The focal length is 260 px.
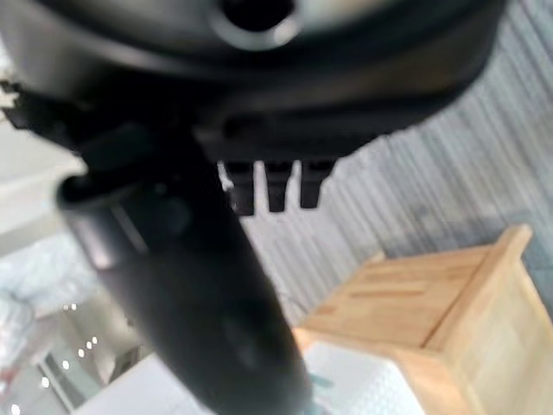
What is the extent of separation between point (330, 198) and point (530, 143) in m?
0.599

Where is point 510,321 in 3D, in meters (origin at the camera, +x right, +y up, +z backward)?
(0.421, -0.188, -0.463)

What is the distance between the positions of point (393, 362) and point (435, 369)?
7.1cm

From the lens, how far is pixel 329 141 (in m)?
0.071

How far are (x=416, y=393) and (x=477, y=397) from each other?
0.087 metres

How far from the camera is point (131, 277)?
0.065 meters

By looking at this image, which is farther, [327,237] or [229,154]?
[327,237]

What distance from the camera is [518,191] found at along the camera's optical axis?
22.45 inches

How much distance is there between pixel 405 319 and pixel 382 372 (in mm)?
104

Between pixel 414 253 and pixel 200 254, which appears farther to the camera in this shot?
pixel 414 253

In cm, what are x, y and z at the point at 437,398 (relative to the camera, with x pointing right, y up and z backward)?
(25.6, -28.7, -40.9)

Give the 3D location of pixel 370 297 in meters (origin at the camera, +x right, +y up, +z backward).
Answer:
(0.228, -0.196, -0.630)

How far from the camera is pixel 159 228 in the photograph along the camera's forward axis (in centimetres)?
6.4

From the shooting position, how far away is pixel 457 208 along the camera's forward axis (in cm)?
68.5

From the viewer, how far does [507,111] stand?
524mm

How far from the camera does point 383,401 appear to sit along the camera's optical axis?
414 millimetres

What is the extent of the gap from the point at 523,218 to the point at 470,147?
0.199m

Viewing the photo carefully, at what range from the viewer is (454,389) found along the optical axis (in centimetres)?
38.1

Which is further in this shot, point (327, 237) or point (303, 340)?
point (327, 237)

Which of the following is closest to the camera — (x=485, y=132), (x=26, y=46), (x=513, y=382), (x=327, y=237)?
(x=26, y=46)

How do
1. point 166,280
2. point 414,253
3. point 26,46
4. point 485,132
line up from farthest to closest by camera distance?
point 414,253
point 485,132
point 166,280
point 26,46

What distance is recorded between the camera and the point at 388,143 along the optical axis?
0.747m

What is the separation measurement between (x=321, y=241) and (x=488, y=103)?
78.1 centimetres
